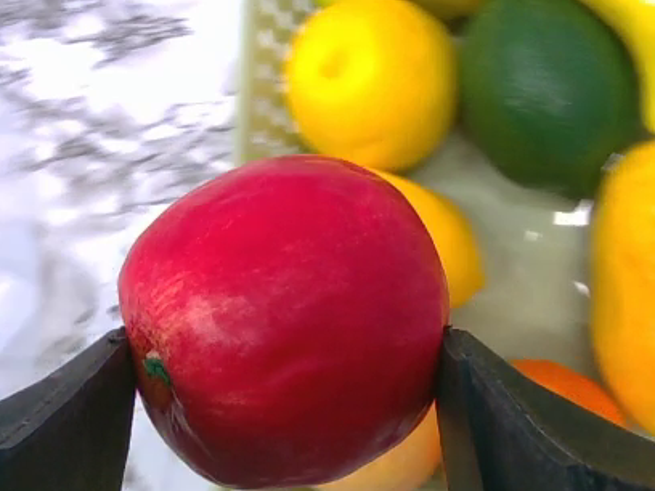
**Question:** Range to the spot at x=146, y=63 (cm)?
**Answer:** 37.8 centimetres

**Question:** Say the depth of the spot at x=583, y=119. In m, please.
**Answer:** 0.237 metres

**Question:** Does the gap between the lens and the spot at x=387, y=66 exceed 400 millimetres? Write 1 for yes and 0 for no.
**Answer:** 0

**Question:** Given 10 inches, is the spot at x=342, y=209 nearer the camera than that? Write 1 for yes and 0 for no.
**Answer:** 1

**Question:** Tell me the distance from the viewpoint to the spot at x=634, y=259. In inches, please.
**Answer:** 9.1 inches

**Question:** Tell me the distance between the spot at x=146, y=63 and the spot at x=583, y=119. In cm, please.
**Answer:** 25.6 centimetres

